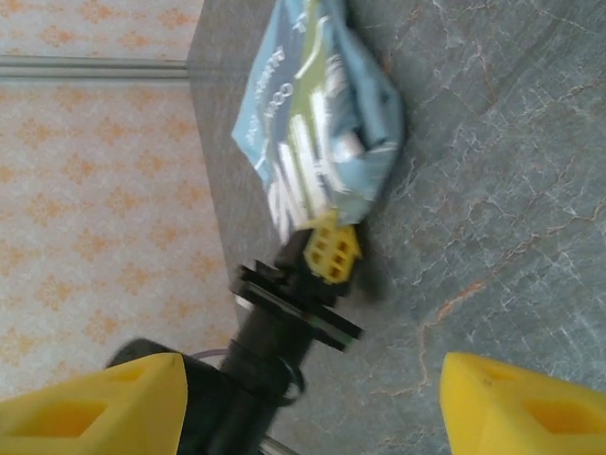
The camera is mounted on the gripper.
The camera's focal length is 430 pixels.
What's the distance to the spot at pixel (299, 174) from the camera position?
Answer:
Maybe 37.2 cm.
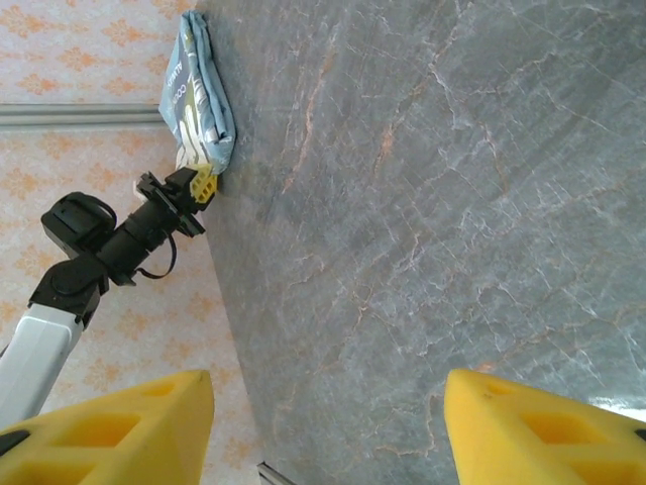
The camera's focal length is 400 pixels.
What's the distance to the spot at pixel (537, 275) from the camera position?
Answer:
Maybe 21.0 cm.
